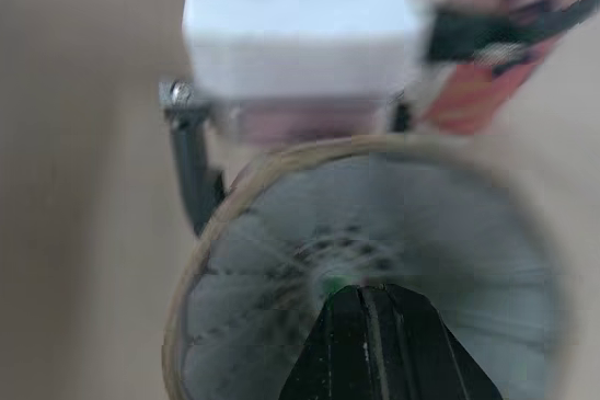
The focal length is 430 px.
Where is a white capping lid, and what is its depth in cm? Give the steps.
Pixel: (257, 46)
Opposite edges: (187, 47), (418, 47)
Apparent size = 418 - 187 = 231 px
True size: about 4.4 cm
Depth = focal length * true size / apparent size = 430 * 4.4 / 231 = 8.2 cm
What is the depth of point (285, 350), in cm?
10.8
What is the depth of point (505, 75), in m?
0.227
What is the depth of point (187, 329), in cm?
8.1
